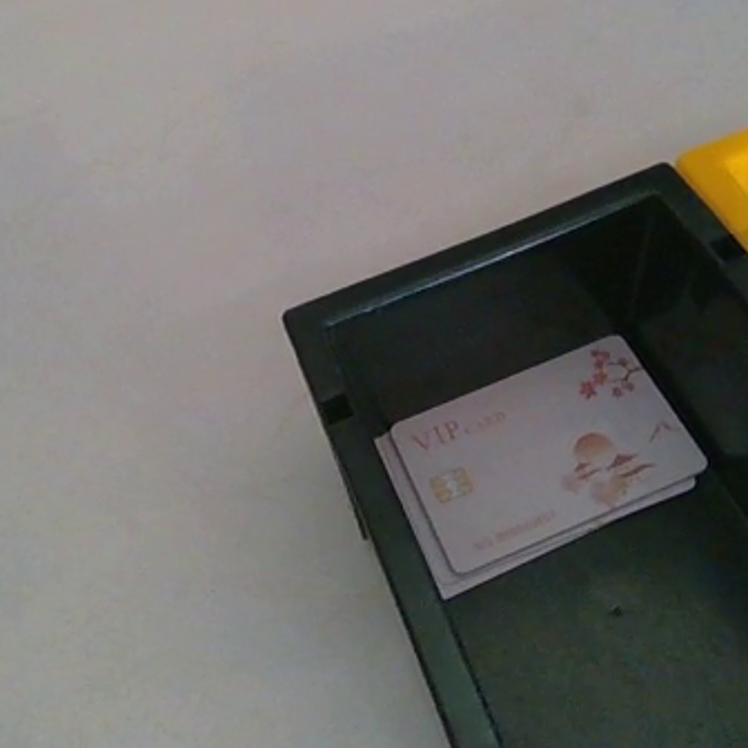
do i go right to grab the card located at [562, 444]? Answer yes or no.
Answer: yes
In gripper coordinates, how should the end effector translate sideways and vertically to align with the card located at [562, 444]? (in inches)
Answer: Shift 2.8in right and 3.7in down.
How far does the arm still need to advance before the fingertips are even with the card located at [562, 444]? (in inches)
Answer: About 6.3in.
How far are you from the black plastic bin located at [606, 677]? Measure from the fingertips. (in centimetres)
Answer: Looks like 18.4cm.
